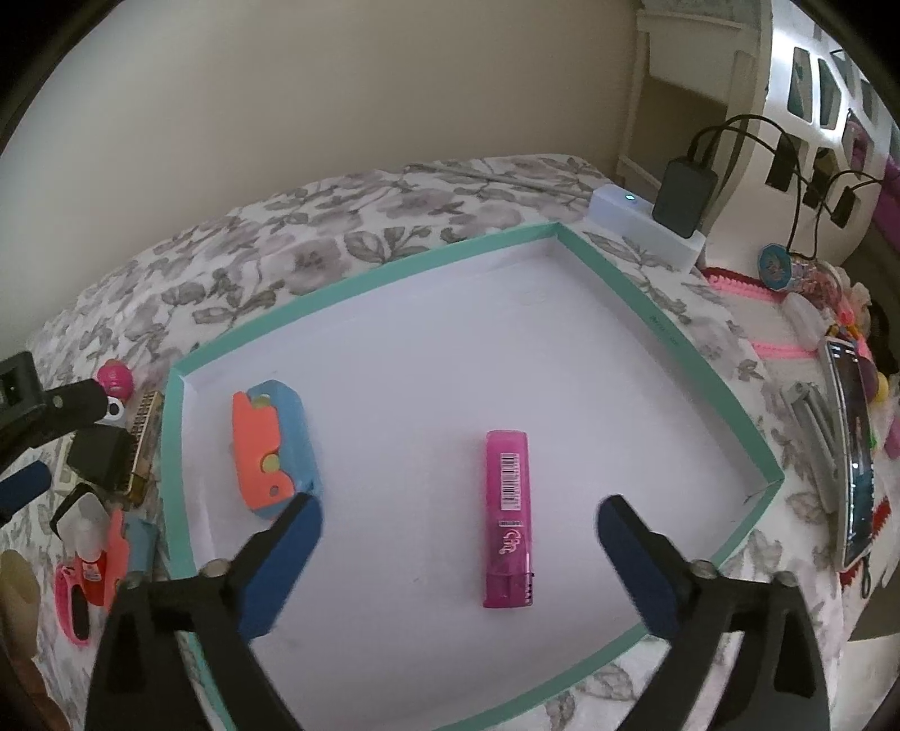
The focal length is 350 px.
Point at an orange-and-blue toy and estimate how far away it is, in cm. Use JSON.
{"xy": [276, 445], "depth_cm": 14.7}
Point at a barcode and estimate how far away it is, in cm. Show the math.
Pixel: (510, 482)
Opposite edges: (510, 453), (511, 510)
Size in the image = sqrt((511 - 510)**2 + (510 - 453)**2) = 57 px
True size ~ 2.5 cm
Distance = focal length * true size / size in the image = 350 * 2.5 / 57 = 15.4 cm
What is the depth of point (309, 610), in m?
0.125
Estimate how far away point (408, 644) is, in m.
0.119
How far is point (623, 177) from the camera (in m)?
0.420
